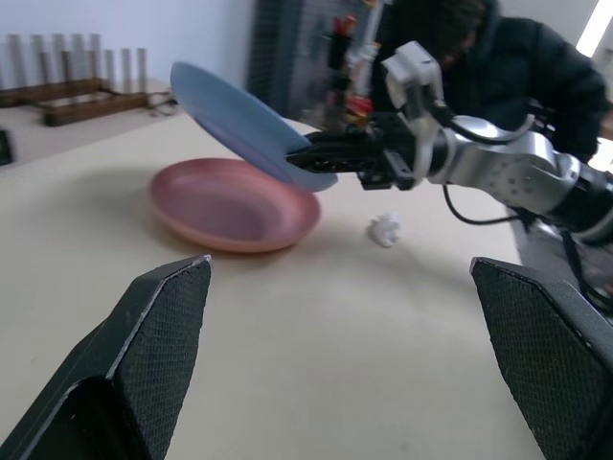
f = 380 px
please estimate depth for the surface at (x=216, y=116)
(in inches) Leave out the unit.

13.4

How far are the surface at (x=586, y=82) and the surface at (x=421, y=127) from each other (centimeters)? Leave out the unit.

95.4

